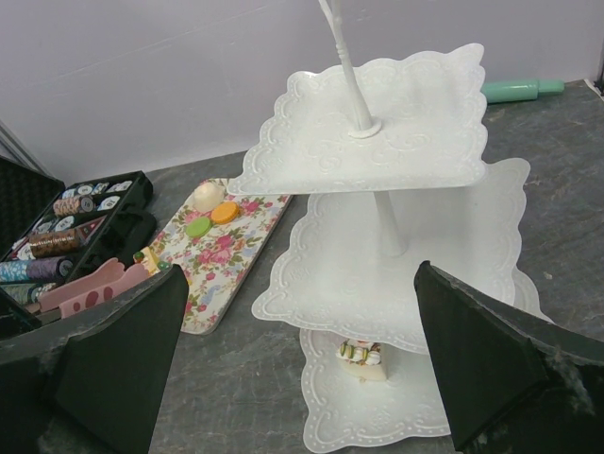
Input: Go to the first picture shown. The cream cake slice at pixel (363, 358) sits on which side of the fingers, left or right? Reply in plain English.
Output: To grasp the cream cake slice at pixel (363, 358), the jaws have to slide right.
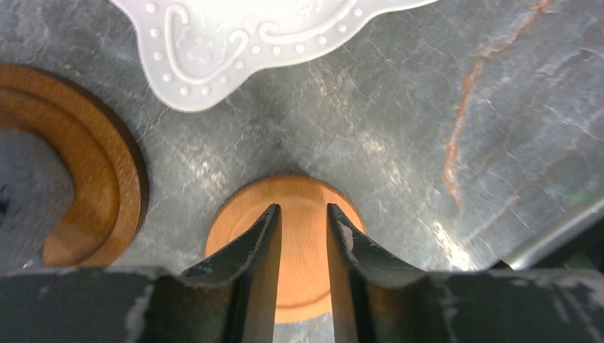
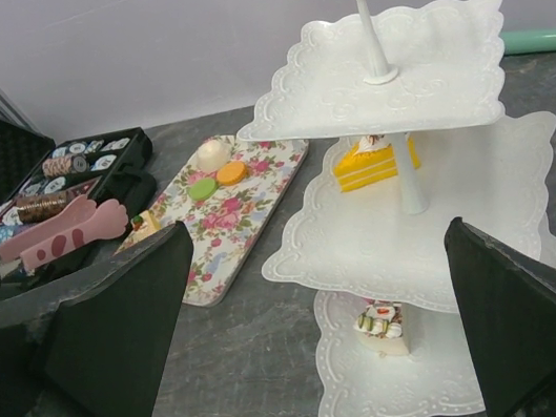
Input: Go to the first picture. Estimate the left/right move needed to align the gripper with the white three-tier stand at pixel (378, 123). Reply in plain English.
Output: For the fingers to line up with the white three-tier stand at pixel (378, 123), the hand should shift 2.0 in to the right.
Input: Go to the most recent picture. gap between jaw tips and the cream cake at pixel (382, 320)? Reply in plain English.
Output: The gap between the jaw tips and the cream cake at pixel (382, 320) is about 11.1 in.
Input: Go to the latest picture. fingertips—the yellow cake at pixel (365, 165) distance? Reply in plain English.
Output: Straight-line range from the fingertips to the yellow cake at pixel (365, 165): 9.8 in.
